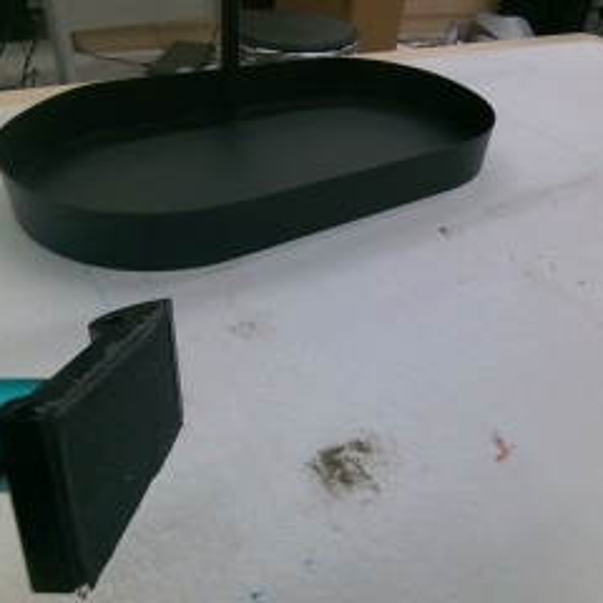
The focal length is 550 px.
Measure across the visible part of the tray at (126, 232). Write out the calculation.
Physical size ~ 25.4 cm
Edges: (7, 190), (489, 136)
Size in pixels = sqrt((489 - 7)**2 + (190 - 136)**2) = 485 px
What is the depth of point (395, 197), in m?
0.30
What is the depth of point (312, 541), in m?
0.16
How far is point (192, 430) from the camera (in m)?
0.18
